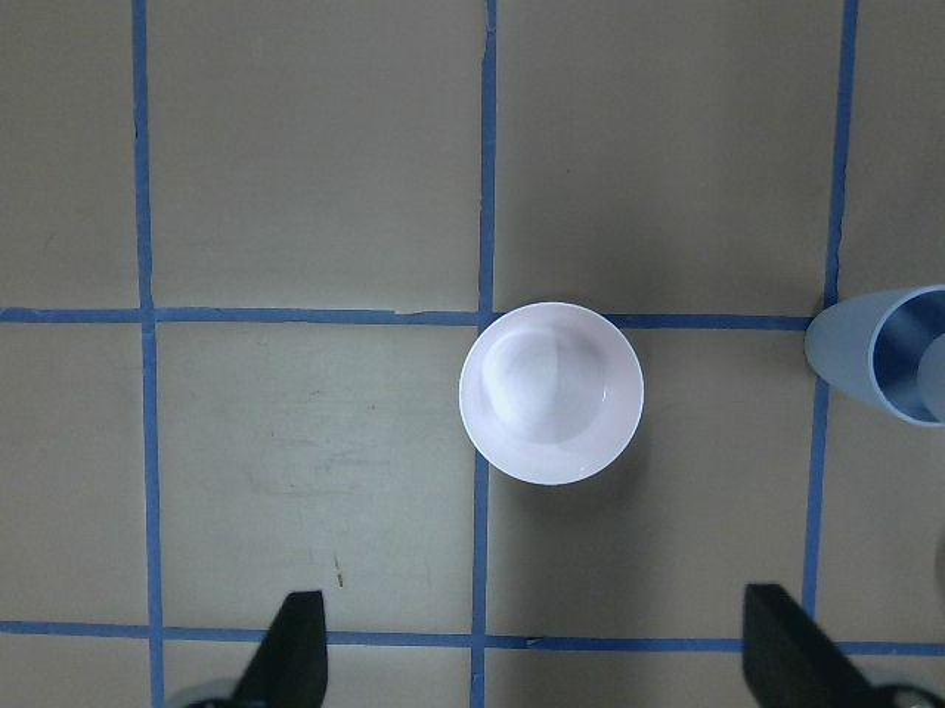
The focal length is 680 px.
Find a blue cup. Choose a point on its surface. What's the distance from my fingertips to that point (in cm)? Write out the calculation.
Where the fingertips would meet: at (529, 601), depth ≈ 16.0 cm
Blue cup: at (867, 342), depth ≈ 38.5 cm
Ahead = object depth - fingertip depth = 38.5 - 16.0 = 22.5 cm
Right of the fingertips ≈ 20.8 cm
Down from the fingertips ≈ -6.4 cm
Straight-line distance = √(ahead² + right² + down²) = √(22.5² + 20.8² + (-6.4)²) = 31.3 cm
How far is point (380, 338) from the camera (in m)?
0.49
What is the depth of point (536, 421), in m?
0.49
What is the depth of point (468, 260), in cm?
48.0
